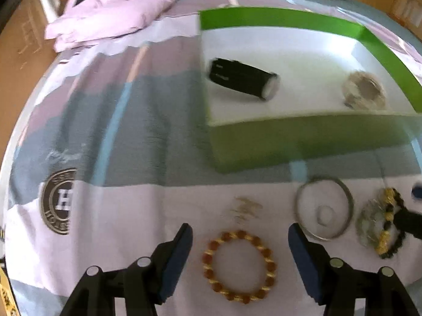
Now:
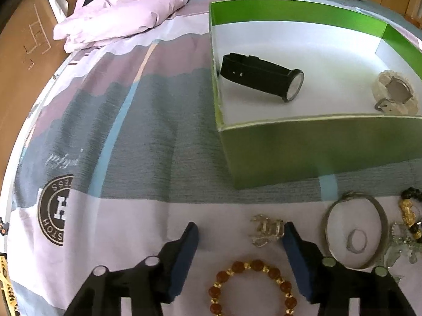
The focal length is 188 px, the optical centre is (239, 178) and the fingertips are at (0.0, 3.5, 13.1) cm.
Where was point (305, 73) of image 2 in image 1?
[281, 75]
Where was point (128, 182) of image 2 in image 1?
[128, 171]
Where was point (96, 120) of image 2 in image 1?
[94, 117]
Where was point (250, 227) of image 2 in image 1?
[234, 204]
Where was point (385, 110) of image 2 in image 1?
[353, 106]
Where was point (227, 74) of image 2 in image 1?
[213, 78]
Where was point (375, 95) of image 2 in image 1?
[345, 93]
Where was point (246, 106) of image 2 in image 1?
[230, 104]
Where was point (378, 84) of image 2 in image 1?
[349, 83]
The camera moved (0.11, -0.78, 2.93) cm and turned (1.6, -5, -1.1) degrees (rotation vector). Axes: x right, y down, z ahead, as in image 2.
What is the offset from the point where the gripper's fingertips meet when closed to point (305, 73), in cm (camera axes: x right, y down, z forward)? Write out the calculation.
Match in image 1: (281, 75)
Lens distortion: too large to triangulate
Depth ≈ 18.1 cm
Right of the camera ≈ 7.5 cm
Down from the camera ≈ -12.2 cm
Offset = (right, down, depth) - fingertips = (7.5, -12.2, 18.1) - (0.0, 3.5, 13.1) = (7.5, -15.7, 5.0) cm
Between the fingers? no
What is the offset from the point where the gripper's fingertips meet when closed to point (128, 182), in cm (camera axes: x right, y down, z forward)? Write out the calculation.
Match in image 1: (128, 171)
Lens distortion: too large to triangulate
Depth ≈ 14.2 cm
Right of the camera ≈ -9.6 cm
Down from the camera ≈ 0.3 cm
Offset = (right, down, depth) - fingertips = (-9.6, 0.3, 14.2) - (0.0, 3.5, 13.1) = (-9.6, -3.2, 1.1) cm
Between the fingers? no
